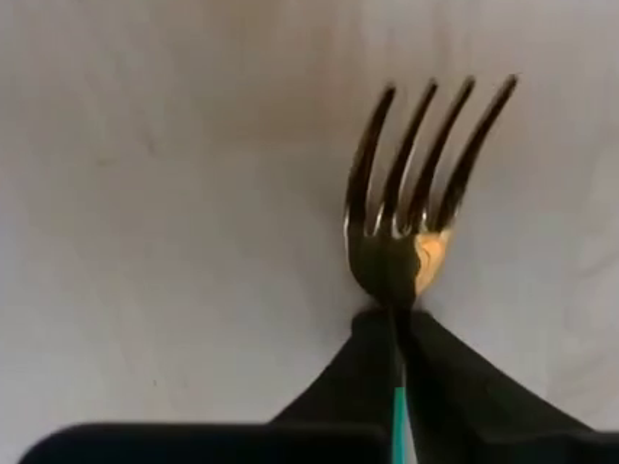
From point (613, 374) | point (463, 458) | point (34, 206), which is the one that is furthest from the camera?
point (613, 374)

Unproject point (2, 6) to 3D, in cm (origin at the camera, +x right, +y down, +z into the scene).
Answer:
(-4.2, -3.1, 6.9)

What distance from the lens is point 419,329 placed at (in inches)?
3.50

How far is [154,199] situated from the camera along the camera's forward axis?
0.084 metres

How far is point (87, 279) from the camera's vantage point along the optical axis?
89 mm

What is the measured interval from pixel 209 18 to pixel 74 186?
36 mm

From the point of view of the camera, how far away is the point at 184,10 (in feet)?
0.233

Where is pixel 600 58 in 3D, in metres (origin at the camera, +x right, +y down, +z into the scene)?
(0.051, -0.031, 0.078)

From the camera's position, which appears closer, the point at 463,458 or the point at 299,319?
the point at 463,458

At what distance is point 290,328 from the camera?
99 mm

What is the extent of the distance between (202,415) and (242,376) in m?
0.015

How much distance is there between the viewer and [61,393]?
0.331 ft

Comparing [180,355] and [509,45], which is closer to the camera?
[509,45]

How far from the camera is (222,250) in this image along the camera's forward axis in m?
0.089

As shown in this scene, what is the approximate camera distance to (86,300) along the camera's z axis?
0.091m

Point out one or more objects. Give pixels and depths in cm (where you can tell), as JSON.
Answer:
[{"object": "gold-headed fork", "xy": [418, 199], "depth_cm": 8.6}, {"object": "teal handle", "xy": [399, 431]}]

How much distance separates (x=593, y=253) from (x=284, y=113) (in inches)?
2.86

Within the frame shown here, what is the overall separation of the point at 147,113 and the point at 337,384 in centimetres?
5.1
